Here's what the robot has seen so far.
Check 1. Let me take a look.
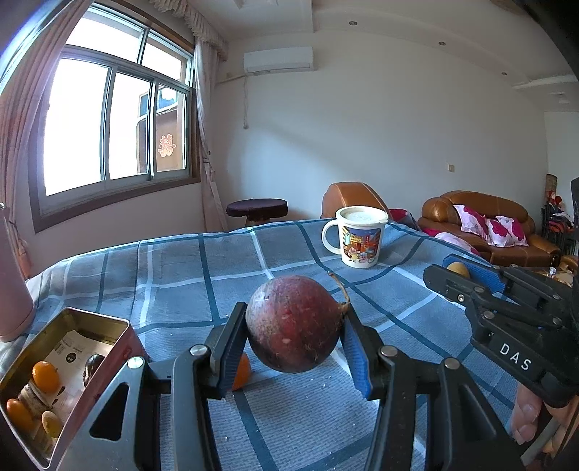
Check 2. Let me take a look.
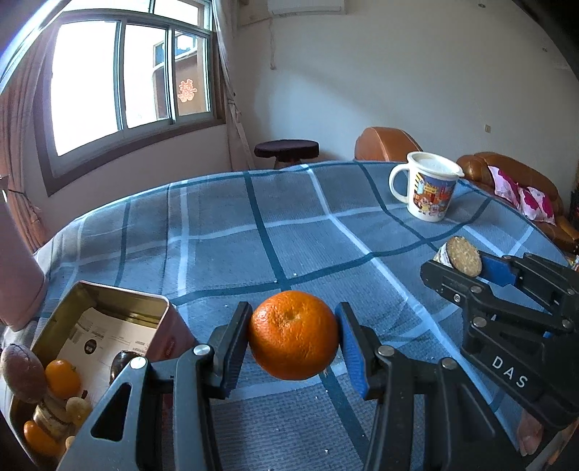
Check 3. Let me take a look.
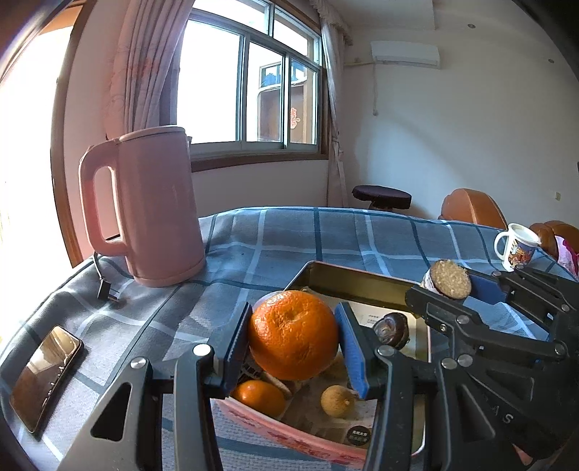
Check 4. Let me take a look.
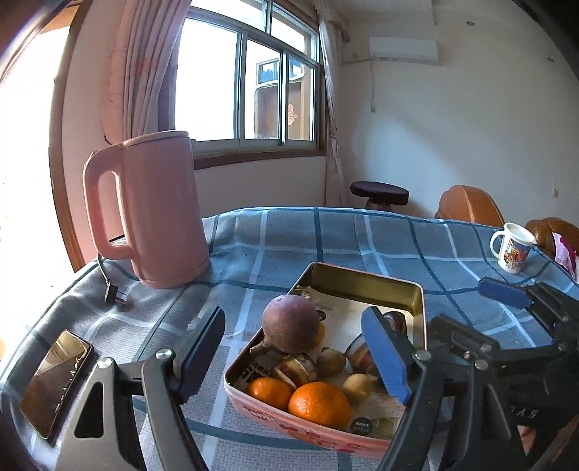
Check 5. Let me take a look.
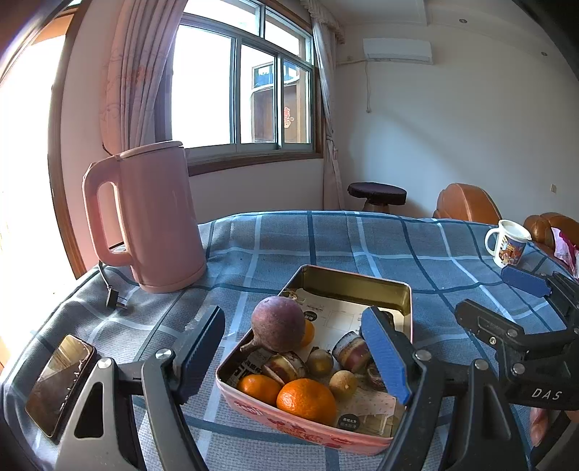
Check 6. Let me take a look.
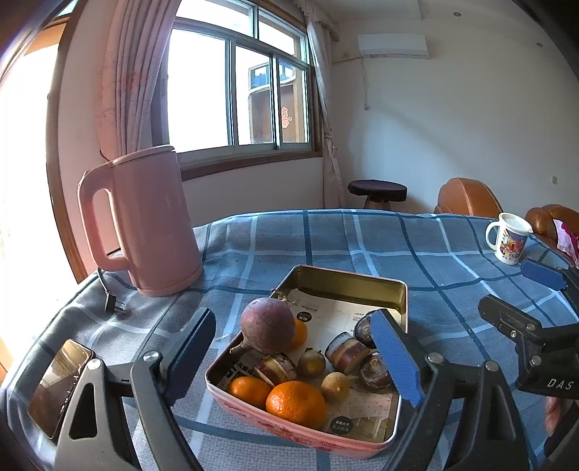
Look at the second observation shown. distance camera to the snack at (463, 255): 12 cm
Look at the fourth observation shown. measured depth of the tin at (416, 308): 24 cm
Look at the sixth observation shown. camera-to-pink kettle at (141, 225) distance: 27 cm
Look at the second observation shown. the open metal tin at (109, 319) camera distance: 17 cm
